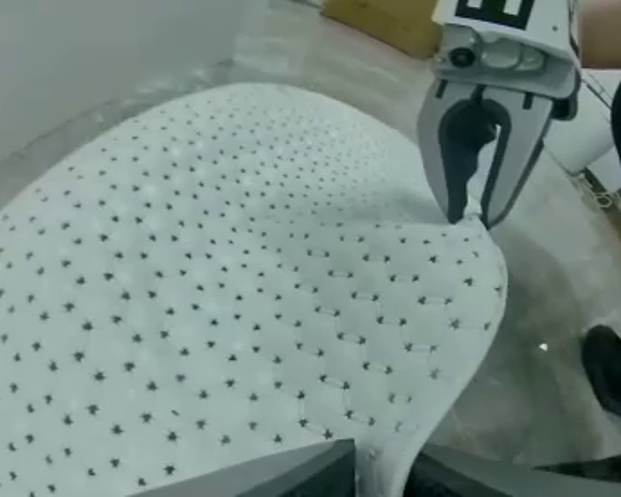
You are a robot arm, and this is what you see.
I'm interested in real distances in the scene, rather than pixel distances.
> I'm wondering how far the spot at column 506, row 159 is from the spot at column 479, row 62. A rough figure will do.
About 7 centimetres, straight-line.
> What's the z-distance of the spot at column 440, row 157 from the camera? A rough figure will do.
It's 20 centimetres away.
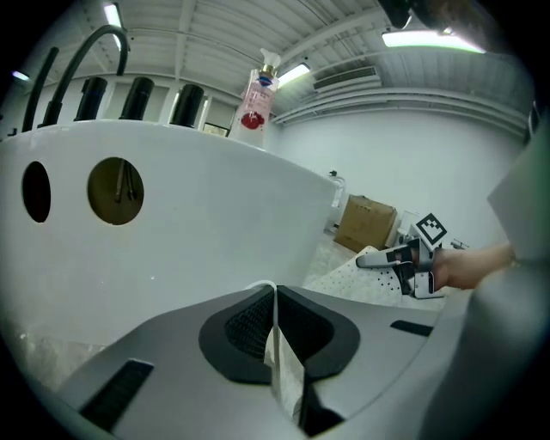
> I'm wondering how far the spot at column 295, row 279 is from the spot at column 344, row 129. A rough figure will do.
About 313 centimetres, straight-line.
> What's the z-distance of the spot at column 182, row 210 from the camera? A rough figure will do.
It's 20 centimetres away.
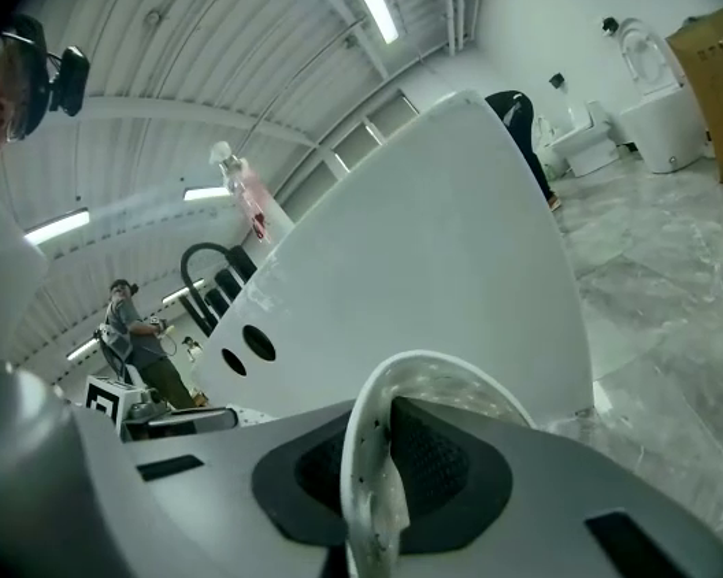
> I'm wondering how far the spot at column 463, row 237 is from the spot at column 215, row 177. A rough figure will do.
About 389 centimetres, straight-line.
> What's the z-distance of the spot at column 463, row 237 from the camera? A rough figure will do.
It's 22 centimetres away.
